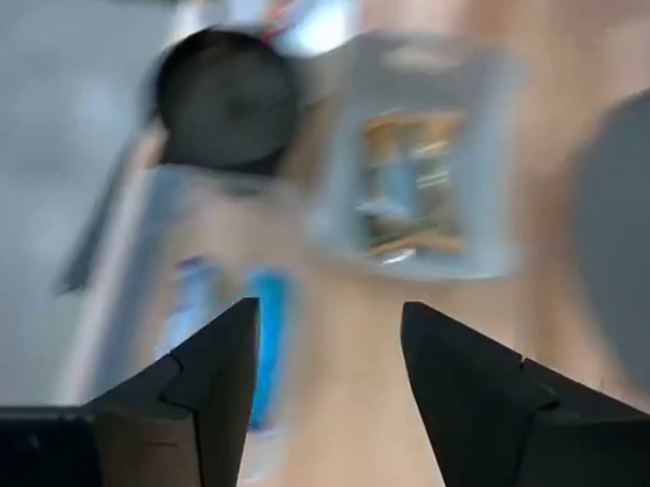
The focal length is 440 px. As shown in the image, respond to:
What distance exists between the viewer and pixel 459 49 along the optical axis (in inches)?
15.04

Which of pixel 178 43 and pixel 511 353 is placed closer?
pixel 511 353

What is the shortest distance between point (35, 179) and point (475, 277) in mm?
1455

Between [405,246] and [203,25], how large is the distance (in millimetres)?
307

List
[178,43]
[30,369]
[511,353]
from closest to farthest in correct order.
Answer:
[511,353] → [178,43] → [30,369]

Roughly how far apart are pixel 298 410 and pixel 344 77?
0.304 meters

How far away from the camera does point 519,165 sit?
0.436 metres

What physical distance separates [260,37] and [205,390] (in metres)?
0.351

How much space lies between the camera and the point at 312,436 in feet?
1.141

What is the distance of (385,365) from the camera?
1.208 ft

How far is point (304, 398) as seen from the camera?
35.7cm

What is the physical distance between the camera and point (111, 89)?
1.476 meters

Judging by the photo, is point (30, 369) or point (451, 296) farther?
point (30, 369)

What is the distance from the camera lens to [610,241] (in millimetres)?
411

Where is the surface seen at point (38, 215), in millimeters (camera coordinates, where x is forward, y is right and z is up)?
(1298, -886, 86)

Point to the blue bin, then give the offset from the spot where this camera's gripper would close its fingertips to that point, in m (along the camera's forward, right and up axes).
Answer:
(274, 330), offset (0.253, -0.046, -0.053)

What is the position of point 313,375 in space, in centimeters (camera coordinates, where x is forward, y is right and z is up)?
(36.3, -1.0, -11.0)

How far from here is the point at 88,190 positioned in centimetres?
134.4
